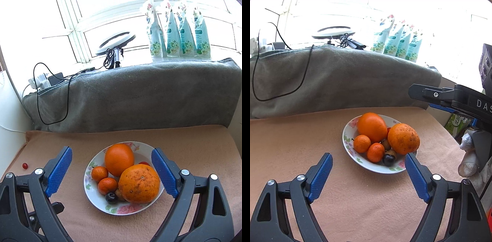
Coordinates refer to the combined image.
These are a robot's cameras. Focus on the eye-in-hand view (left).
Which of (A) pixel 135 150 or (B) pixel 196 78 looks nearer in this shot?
(B) pixel 196 78

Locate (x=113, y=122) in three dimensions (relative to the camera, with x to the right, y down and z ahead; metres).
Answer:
(-0.020, 0.004, 0.327)

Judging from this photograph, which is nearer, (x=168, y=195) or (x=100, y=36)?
(x=168, y=195)

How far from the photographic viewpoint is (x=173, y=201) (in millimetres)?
168

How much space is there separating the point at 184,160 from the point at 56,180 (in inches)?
10.31

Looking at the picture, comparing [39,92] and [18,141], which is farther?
[18,141]

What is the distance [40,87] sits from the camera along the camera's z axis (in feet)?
1.109

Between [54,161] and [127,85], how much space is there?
0.217 meters

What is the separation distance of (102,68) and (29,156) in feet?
1.509

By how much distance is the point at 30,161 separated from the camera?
0.333 m

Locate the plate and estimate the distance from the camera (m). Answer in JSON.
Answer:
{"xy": [89, 184], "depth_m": 0.219}

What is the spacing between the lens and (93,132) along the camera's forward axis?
36.7cm

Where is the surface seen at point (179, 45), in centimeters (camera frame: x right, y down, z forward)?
(21.3, -26.0, 30.0)

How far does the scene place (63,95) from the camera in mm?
310

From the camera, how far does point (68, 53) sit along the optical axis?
824mm

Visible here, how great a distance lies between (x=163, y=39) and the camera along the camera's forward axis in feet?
0.994

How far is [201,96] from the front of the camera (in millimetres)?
224

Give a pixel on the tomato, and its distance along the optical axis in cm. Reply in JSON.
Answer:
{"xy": [25, 165], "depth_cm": 30.2}

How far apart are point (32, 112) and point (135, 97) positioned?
1.544 feet
